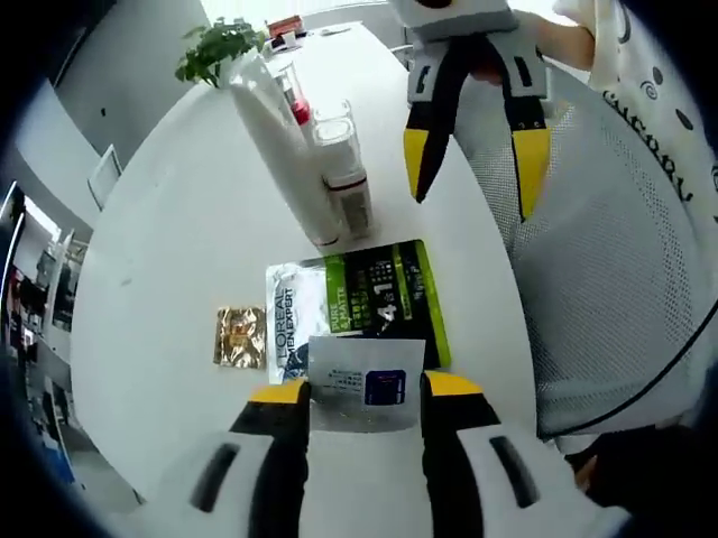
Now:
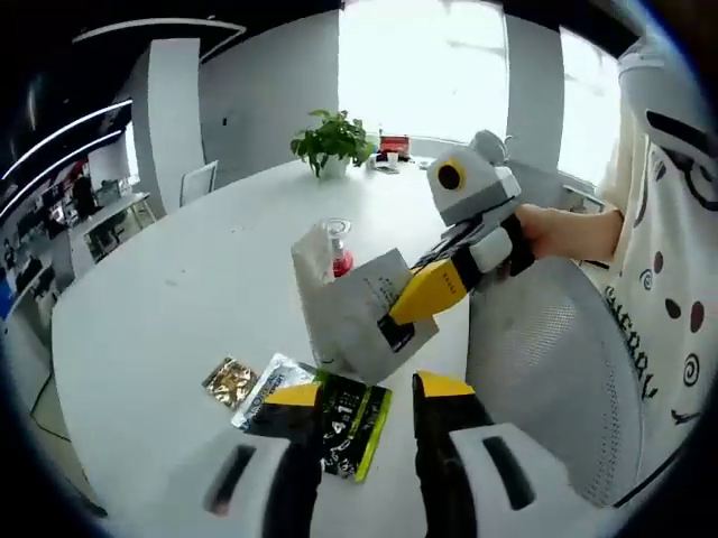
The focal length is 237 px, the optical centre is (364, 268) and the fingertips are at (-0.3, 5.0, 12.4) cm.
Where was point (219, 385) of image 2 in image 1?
[231, 349]
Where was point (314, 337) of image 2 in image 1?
[306, 218]
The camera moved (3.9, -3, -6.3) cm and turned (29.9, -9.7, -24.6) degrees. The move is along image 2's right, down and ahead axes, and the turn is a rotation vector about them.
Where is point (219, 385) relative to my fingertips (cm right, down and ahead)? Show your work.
Match in image 1: (231, 349)
Lens distortion: too large to triangulate
Estimated depth ≈ 23.8 cm
Right of the camera ≈ -18.8 cm
Down from the camera ≈ 15.2 cm
From the fingertips = (right, down, depth) − fingertips = (-18.8, 15.2, 23.8) − (-0.3, 5.0, 12.4) = (-18.5, 10.2, 11.4) cm
Would the fingertips close on that exact spot? no
